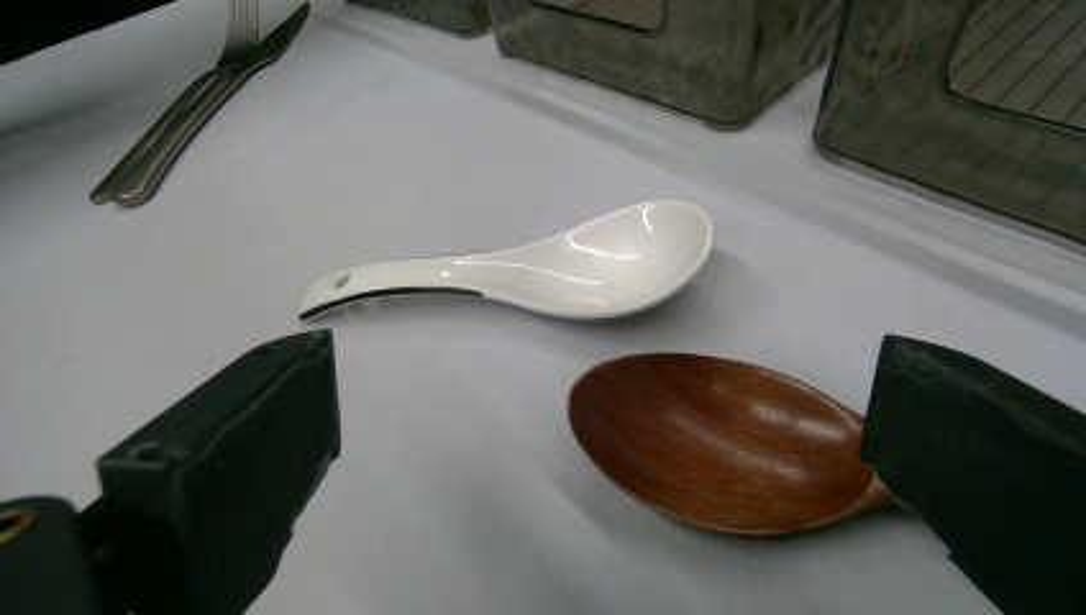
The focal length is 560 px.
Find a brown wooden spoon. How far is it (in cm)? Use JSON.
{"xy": [710, 434], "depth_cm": 12.4}
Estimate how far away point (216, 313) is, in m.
0.20
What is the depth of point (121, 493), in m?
0.05
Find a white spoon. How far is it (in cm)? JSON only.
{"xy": [598, 272], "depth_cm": 16.4}
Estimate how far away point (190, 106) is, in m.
0.31
